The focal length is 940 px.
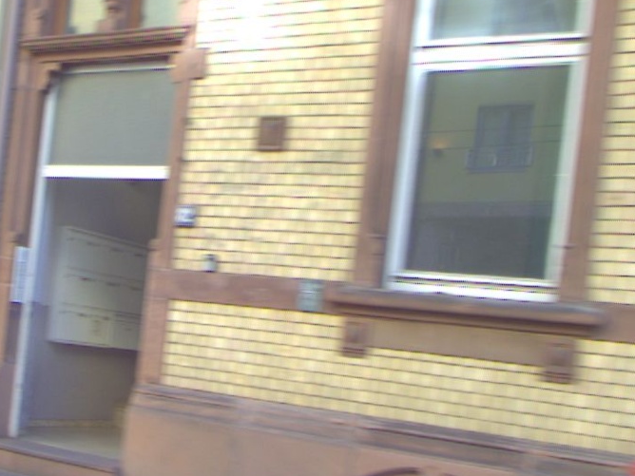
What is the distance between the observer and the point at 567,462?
18.3 feet

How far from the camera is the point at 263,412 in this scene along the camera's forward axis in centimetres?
626

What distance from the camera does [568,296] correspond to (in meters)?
5.74

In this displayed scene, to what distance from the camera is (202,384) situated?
6.53 metres

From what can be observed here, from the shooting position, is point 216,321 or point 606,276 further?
point 216,321

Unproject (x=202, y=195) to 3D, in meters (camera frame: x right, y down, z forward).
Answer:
(-0.83, -0.30, 6.74)

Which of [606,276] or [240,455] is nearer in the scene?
[606,276]

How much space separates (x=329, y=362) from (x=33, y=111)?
323 centimetres

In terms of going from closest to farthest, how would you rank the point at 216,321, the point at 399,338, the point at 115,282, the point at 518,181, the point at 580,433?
the point at 580,433 < the point at 399,338 < the point at 216,321 < the point at 115,282 < the point at 518,181

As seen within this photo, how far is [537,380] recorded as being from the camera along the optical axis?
5.74 m

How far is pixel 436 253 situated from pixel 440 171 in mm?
836

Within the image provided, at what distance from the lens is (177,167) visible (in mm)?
6833

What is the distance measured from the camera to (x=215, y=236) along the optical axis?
6.64 metres

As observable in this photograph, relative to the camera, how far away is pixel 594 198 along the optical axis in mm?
5790

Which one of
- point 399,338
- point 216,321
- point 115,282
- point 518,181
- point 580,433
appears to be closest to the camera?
point 580,433

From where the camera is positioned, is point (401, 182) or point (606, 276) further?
point (401, 182)

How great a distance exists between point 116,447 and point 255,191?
260cm

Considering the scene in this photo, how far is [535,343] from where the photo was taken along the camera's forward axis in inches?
227

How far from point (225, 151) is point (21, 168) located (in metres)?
1.87

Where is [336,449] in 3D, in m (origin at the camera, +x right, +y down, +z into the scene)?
(0.12, 1.30, 6.00)

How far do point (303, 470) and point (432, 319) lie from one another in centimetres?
123

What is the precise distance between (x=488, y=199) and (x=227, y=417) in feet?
18.8

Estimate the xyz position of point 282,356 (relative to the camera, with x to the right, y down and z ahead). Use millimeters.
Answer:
(-241, 764, 6335)
